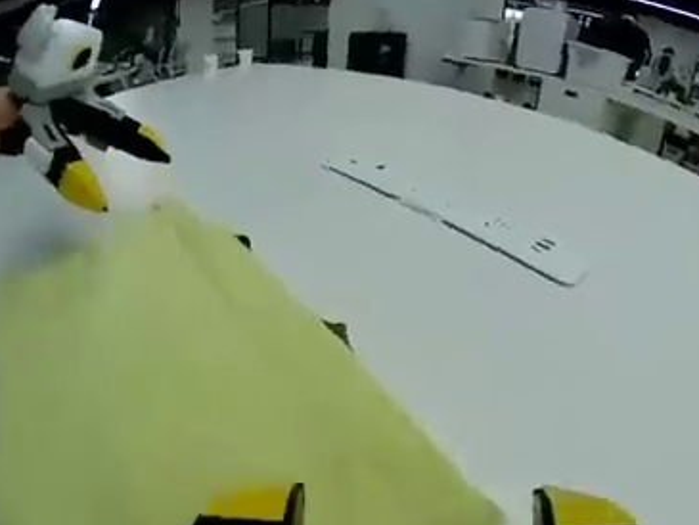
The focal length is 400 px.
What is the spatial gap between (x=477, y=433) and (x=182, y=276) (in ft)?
0.682

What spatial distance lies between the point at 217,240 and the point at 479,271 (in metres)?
0.194

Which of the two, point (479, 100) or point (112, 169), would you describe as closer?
point (112, 169)

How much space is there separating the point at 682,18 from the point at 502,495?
20.655 feet

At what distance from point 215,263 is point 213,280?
2.0 cm

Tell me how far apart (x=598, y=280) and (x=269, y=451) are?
0.249 metres

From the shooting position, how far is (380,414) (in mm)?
166

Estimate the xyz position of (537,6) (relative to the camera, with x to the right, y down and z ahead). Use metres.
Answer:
(0.978, -1.484, 1.762)

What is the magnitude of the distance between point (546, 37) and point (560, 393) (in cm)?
229.5

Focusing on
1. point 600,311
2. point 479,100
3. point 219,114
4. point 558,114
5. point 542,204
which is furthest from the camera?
point 558,114

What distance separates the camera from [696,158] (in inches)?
117.19

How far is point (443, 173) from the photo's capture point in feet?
1.391

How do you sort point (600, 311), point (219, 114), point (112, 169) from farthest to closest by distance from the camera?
point (219, 114) > point (112, 169) > point (600, 311)

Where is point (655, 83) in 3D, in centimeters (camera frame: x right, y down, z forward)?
(361.5, -235.0, 353.7)

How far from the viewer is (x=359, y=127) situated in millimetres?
589

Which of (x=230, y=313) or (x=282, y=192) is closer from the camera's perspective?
(x=230, y=313)

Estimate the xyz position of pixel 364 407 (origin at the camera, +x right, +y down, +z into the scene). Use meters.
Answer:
(0.006, 0.064, 0.170)

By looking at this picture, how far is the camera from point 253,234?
316mm

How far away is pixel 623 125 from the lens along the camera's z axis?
1.904m

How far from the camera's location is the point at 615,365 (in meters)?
0.186

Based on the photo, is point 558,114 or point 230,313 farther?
point 558,114

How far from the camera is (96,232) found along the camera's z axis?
33.7 centimetres

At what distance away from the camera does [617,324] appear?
0.702 ft
